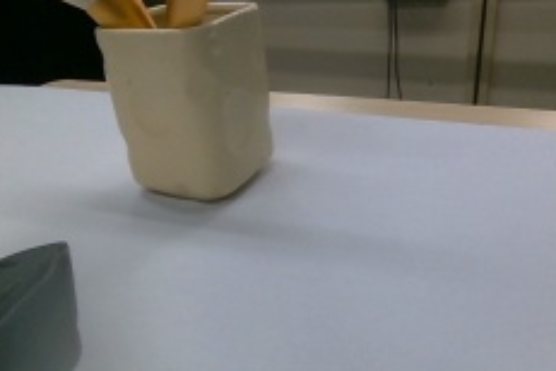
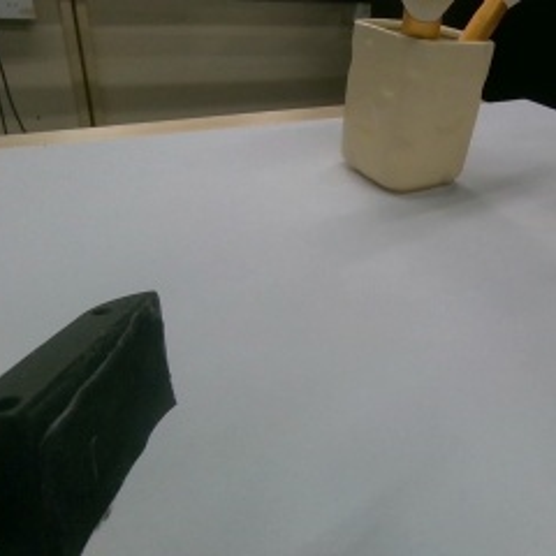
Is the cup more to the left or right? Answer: right
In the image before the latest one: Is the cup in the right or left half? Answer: left
